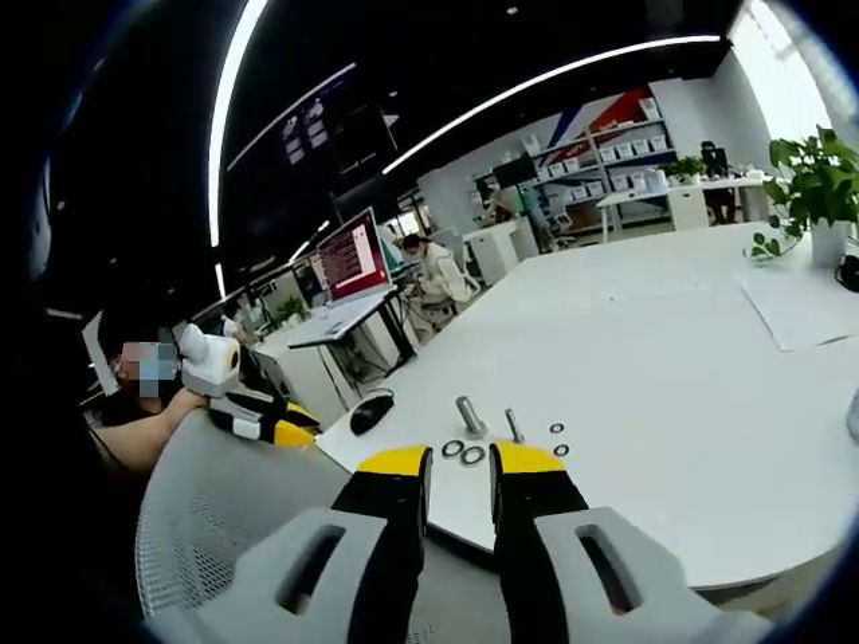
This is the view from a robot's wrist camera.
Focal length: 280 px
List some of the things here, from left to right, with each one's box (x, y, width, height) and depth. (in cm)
computer monitor: [317, 208, 74, 93], 85.3 cm
black computer mouse: [350, 390, 45, 46], 53.4 cm
white storage bin: [611, 174, 18, 18], 367.3 cm

